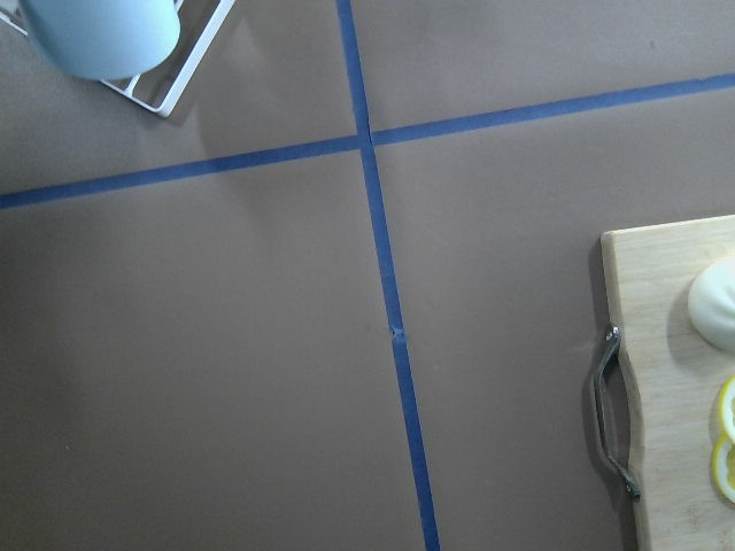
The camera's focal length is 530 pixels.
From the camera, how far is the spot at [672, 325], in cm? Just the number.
34.9

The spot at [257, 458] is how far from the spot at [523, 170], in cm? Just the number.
27.0

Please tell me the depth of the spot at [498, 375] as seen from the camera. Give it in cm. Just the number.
36.7

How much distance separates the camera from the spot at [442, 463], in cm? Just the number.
36.8

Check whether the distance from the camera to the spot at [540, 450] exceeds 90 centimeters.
no

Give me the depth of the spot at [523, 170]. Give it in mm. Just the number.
367

